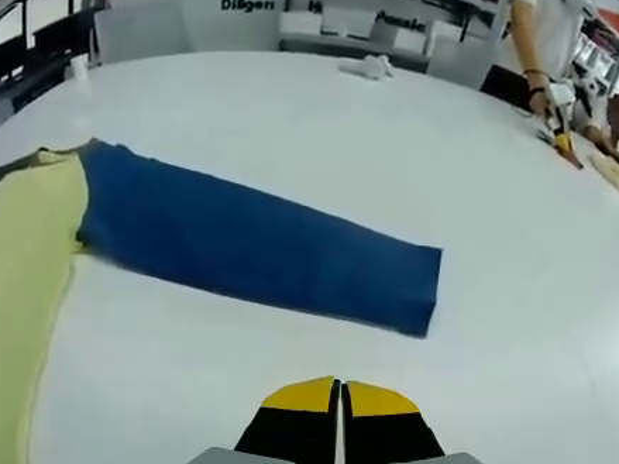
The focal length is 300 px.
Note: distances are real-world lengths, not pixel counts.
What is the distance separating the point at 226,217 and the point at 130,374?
0.144m

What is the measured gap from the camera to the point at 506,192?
337 millimetres

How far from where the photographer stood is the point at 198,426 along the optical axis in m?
0.127

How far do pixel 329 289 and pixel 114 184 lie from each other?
24.5 cm

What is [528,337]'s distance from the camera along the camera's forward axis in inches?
7.00

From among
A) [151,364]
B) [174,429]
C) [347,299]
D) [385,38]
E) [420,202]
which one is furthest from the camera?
[385,38]

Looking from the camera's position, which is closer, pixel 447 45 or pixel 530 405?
pixel 530 405

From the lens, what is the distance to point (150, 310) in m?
0.175

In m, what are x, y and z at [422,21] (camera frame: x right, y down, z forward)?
(0.914, -1.814, 1.949)

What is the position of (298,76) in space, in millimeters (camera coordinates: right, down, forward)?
(-30, -349, 607)

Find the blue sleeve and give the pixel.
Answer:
[260,243]

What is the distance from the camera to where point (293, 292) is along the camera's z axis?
0.194m

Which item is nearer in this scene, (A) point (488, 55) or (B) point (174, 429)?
(B) point (174, 429)

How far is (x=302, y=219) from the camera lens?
24.8cm

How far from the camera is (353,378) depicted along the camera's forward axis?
157 millimetres

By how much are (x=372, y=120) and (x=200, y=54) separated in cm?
69.9

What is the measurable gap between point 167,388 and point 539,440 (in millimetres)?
240

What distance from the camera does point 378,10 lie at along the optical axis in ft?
6.292

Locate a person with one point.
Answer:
[543, 19]
